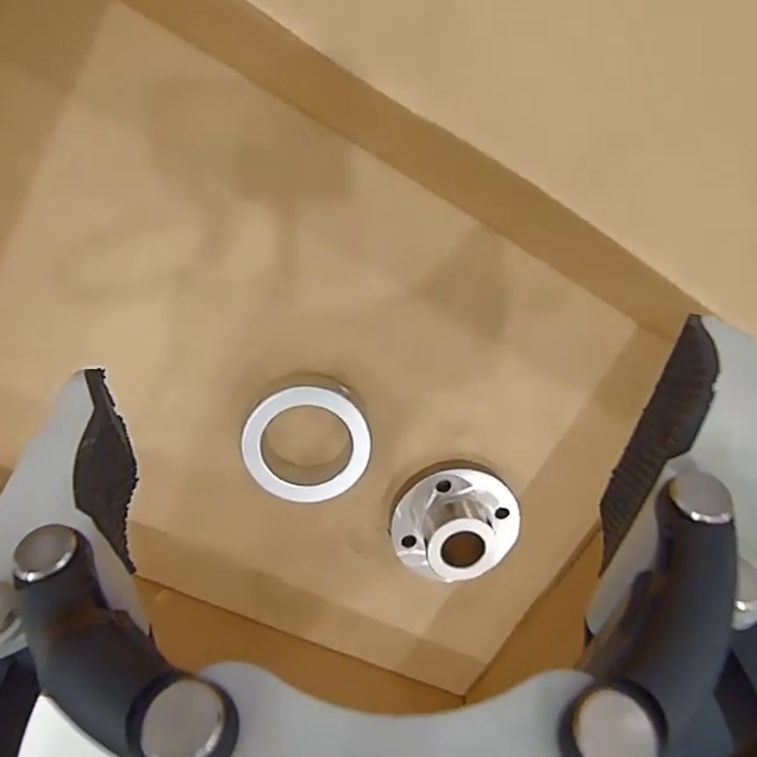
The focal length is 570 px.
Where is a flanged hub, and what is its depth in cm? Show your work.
Location: (437, 508)
Edges: (411, 568), (500, 479)
Size in pixels = √((500 - 411)² + (568 - 479)²) = 126 px
Actual size ≈ 5.5 cm
Depth = focal length · actual size / size in pixels = 570 · 5.5 / 126 = 24.9 cm
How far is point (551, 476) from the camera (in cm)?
25.3
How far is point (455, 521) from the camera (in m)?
0.23
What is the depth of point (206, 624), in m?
0.24
